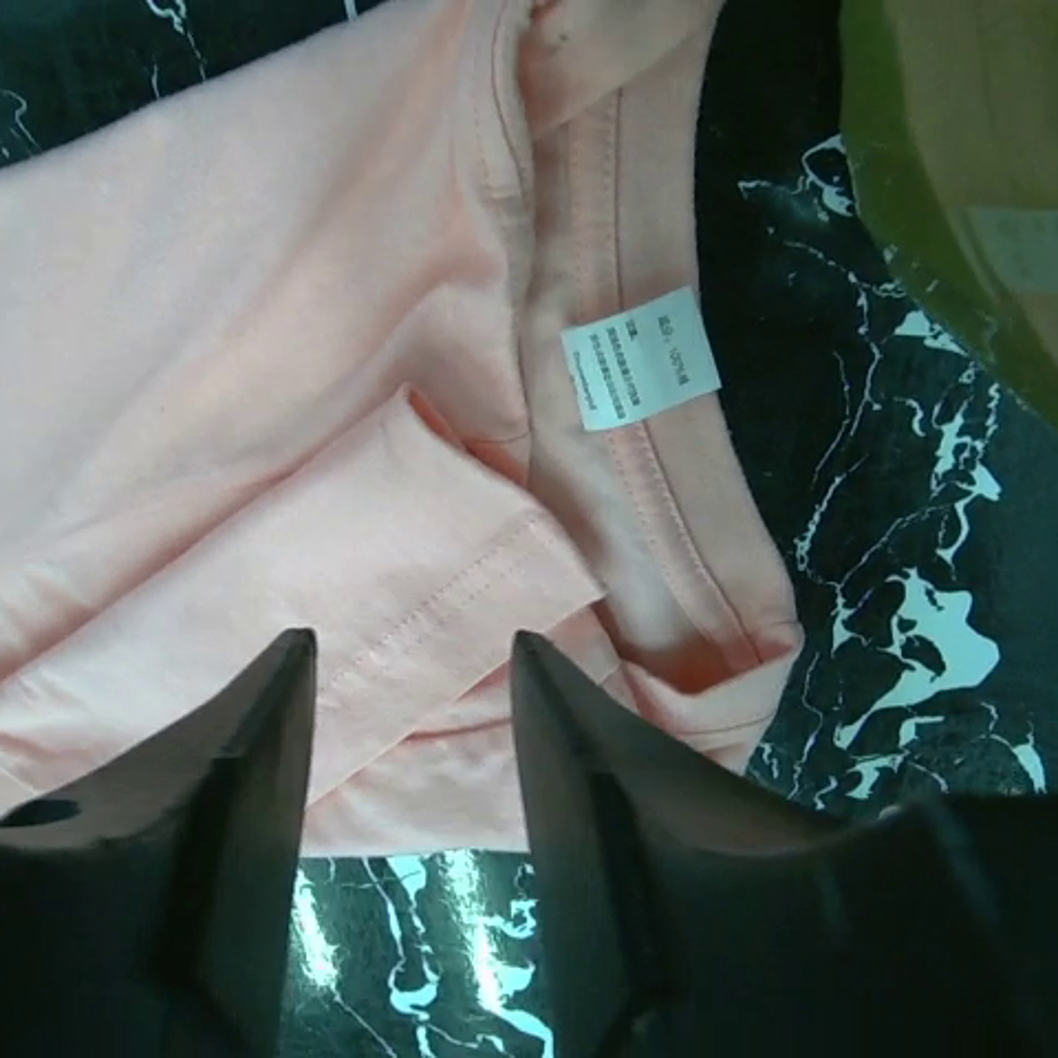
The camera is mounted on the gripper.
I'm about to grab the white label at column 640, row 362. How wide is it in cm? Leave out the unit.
3.1
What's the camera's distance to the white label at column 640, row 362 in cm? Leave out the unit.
19.9
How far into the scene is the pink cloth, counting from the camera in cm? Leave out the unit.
23.1
